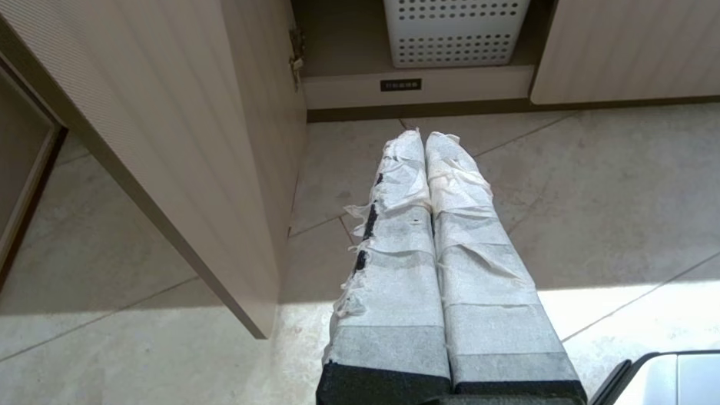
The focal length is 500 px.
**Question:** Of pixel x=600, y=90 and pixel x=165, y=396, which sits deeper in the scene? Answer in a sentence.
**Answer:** Pixel x=600, y=90 is further.

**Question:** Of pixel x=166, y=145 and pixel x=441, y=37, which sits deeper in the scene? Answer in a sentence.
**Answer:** Pixel x=441, y=37 is further.

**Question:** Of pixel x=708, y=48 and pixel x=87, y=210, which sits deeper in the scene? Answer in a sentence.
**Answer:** Pixel x=87, y=210 is further.

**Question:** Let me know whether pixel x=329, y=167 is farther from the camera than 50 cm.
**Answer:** Yes.

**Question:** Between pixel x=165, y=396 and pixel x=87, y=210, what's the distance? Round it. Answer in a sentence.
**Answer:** My estimate is 37 cm.

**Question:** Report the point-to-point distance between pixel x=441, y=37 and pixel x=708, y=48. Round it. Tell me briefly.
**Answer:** About 43 cm, straight-line.

